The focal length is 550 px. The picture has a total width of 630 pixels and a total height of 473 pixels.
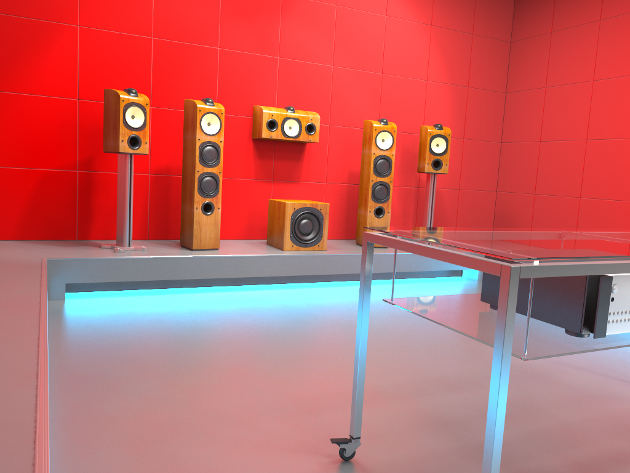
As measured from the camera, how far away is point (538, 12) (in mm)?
5189

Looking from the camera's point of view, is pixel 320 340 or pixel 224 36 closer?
pixel 320 340

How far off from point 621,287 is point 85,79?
3685 millimetres

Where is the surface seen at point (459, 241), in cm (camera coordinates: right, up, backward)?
(34, -1, -130)

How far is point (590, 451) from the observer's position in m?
1.75

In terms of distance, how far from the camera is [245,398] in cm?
200

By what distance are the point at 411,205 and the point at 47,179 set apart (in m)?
3.14

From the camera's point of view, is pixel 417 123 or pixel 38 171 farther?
pixel 417 123

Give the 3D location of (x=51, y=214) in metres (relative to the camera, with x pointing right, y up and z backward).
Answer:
(-1.87, 0.16, -3.86)

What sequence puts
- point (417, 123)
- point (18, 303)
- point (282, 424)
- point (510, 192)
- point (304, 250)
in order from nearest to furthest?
point (282, 424) < point (18, 303) < point (304, 250) < point (417, 123) < point (510, 192)

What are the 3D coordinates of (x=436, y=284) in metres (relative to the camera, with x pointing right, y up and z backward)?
(0.97, -0.39, -4.38)

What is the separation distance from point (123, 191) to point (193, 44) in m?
1.32

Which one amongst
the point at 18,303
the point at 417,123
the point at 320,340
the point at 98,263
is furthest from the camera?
the point at 417,123

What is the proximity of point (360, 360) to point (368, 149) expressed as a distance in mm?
3074

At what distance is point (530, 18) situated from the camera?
528 centimetres

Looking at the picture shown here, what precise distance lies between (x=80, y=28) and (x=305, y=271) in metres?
2.31

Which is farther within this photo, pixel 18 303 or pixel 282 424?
pixel 18 303

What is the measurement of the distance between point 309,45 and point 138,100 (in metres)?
1.67

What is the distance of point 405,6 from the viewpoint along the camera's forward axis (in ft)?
16.1

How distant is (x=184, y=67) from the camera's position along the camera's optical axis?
4133mm

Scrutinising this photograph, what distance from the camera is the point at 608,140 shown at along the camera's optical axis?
4545 millimetres

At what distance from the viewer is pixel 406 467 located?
1.58 metres

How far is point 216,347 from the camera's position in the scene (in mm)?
2549
